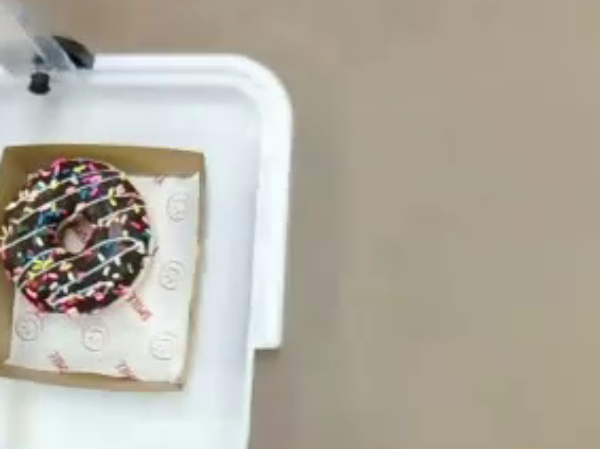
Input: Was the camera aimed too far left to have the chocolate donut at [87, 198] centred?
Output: No.
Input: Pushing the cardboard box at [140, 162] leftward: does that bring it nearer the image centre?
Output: No.
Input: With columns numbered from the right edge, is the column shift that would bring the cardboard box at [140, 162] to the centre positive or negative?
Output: Negative.
